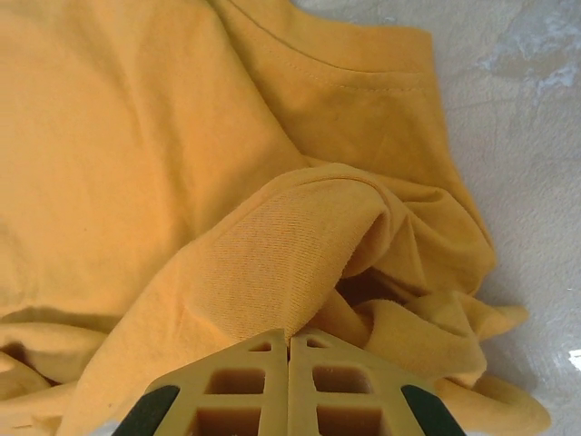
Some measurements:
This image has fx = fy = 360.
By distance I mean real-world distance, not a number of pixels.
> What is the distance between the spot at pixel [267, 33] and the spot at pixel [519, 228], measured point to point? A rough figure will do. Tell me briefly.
Just about 13 cm.
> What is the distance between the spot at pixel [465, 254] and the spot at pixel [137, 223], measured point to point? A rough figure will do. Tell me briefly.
Just about 16 cm.
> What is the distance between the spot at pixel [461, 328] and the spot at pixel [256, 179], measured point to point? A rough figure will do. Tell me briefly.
Just about 10 cm.
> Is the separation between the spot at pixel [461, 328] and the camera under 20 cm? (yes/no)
yes
